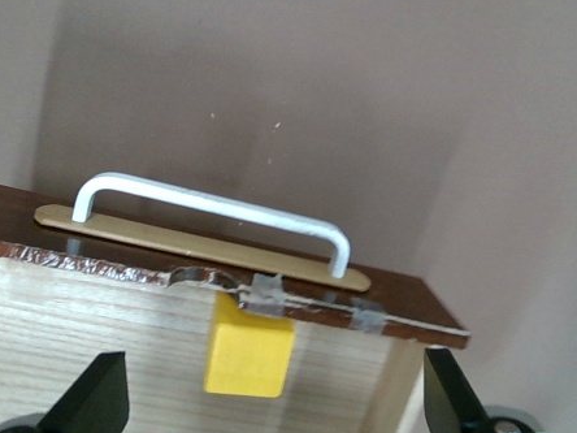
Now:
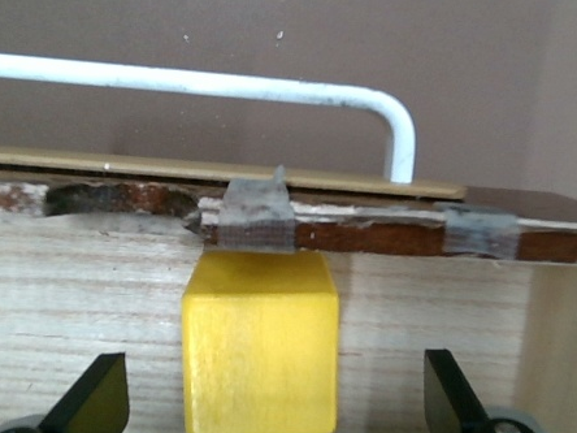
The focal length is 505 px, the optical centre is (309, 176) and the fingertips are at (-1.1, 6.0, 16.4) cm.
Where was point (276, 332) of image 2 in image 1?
[260, 347]
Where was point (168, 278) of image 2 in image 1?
[194, 297]
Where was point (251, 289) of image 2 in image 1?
[251, 323]
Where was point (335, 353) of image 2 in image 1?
[286, 360]
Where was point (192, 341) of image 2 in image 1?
[217, 345]
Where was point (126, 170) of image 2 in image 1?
[198, 256]
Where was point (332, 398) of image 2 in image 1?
[281, 380]
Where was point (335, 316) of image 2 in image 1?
[290, 343]
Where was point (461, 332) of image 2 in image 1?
[354, 347]
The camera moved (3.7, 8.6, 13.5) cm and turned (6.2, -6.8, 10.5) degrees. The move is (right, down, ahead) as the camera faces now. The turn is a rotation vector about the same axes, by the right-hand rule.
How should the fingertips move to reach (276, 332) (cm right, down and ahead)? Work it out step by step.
Same point in image 1: (260, 347)
Lens distortion: small
Corrected for the turn = (260, 347) rotated by (-6.2, 6.8, -10.5) degrees = (357, 411)
Disparity in x = 357 - 276 = 81 px
Pixels from centre = 357 - 309 = 48 px
Depth = (focal length * move right - pixels from centre * move ahead) / disparity = (505 * 3.7 - 48 * 13.5) / 81 = (1868.5 - 648) / 81 = 1220.5 / 81 = 15.1 cm
Right of the camera = (x - centre x) * depth / focal length = (276 - 309) * 15.1 / 505 = -1.0 cm
Down from the camera = (y - centre y) * depth / focal length = (332 - 176) * 15.1 / 505 = 4.7 cm
Offset = (right, down, depth) - fingertips = (-1.0, 4.7, 15.1) - (-1.1, 6.0, 16.4) = (0.1, -1.3, -1.3) cm
Between the fingers? maybe
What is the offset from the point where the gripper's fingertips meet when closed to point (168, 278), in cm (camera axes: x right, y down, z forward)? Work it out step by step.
Same point in image 1: (194, 297)
Lens distortion: small
Corrected for the turn = (194, 297) rotated by (-6.2, 6.8, -10.5) degrees = (282, 368)
Disparity in x = 282 - 168 = 114 px
Pixels from centre = 282 - 309 = -27 px
Depth = (focal length * move right - pixels from centre * move ahead) / disparity = (505 * 3.7 - (-27) * 13.5) / 114 = (1868.5 - (-364.5)) / 114 = 2233 / 114 = 19.6 cm
Right of the camera = (x - centre x) * depth / focal length = (168 - 309) * 19.6 / 505 = -5.5 cm
Down from the camera = (y - centre y) * depth / focal length = (278 - 176) * 19.6 / 505 = 4.0 cm
Offset = (right, down, depth) - fingertips = (-5.5, 4.0, 19.6) - (-1.1, 6.0, 16.4) = (-4.4, -2.0, 3.2) cm
Between the fingers? no
